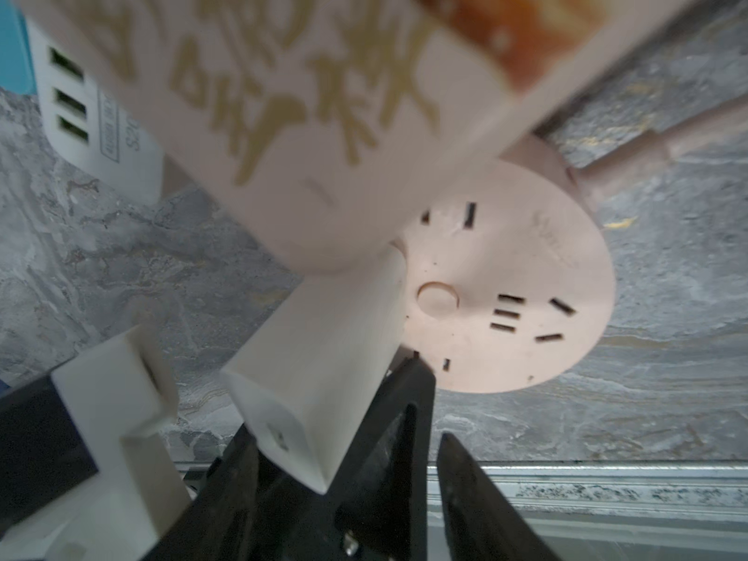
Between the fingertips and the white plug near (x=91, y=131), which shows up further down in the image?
The fingertips
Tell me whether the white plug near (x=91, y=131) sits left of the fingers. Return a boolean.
True
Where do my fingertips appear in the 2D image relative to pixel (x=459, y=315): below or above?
Below
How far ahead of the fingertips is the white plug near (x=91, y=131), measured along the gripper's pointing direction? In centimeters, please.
5.8 cm
